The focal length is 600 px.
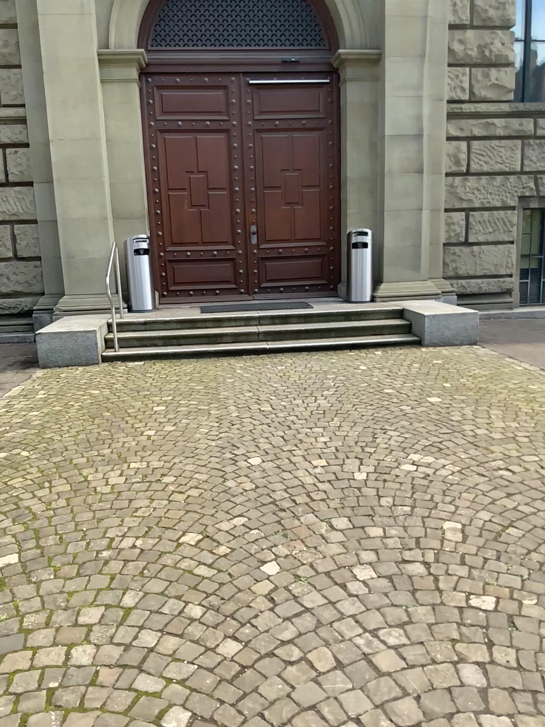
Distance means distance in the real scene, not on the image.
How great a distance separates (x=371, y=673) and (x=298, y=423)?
106 inches

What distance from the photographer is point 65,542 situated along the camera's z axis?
9.61ft

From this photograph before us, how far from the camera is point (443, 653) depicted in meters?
2.12

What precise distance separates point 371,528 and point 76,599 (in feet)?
4.62

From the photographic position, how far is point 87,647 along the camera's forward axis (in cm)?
219

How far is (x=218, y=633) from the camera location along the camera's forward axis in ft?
7.38

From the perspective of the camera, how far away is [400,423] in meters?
4.59

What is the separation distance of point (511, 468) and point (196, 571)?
2.12 meters

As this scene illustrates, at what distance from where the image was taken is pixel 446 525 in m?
3.01

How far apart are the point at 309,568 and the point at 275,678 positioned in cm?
68

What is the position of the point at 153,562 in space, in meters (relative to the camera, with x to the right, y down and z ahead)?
(-0.53, 0.94, 2.73)

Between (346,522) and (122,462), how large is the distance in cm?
161

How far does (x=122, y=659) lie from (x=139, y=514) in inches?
44.0

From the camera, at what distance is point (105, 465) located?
3883mm

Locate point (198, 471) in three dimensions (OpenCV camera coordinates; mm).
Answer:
(-451, 720, 3754)

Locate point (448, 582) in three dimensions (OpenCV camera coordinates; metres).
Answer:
(0.74, 0.95, 2.54)

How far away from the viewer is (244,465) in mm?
3832

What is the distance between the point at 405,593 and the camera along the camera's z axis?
247cm
